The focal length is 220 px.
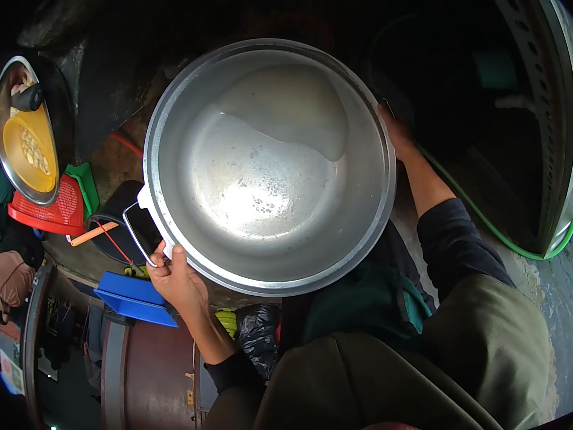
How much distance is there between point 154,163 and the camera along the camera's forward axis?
288 millimetres

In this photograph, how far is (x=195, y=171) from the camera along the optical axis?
457 mm

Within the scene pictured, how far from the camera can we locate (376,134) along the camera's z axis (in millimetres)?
444

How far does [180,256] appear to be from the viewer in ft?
0.923

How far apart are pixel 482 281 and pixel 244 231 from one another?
0.468 metres

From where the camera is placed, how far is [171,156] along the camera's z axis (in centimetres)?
38.7

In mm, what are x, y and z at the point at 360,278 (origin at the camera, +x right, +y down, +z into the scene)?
(137, 118, 383)

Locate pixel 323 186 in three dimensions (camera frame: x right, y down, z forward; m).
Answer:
(0.096, -0.074, 0.574)

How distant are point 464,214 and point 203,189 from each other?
0.505 meters

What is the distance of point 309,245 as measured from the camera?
53.0 cm

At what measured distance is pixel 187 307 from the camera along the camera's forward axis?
0.280 m

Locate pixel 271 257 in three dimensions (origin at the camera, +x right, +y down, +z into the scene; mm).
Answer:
(-34, 95, 490)

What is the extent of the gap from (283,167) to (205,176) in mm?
191

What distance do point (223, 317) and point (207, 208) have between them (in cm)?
157.4

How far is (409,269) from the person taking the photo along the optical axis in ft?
1.352

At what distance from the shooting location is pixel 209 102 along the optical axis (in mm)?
429

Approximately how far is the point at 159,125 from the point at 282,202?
1.104ft
